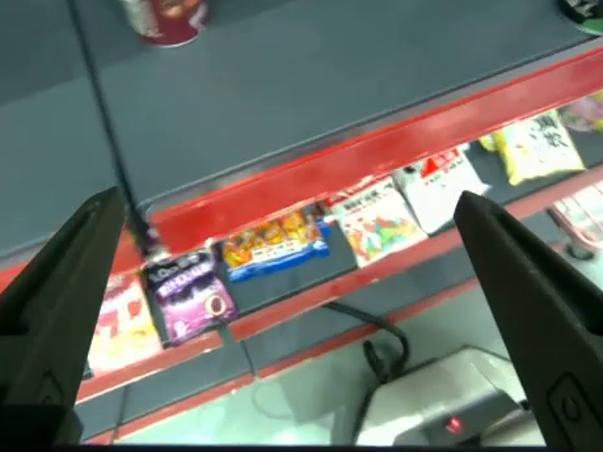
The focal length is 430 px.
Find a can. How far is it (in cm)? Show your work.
Position in the image: (165, 7)
Edge pixels: (127, 13), (207, 13)
Span in the image = 207 - 127 = 80 px
Real span ≈ 6.2 cm
Distance from the camera = focal length · real span / span in the image = 430 · 6.2 / 80 = 33.3 cm
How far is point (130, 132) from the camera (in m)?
0.32
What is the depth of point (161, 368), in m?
0.68
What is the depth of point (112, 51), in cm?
35.2
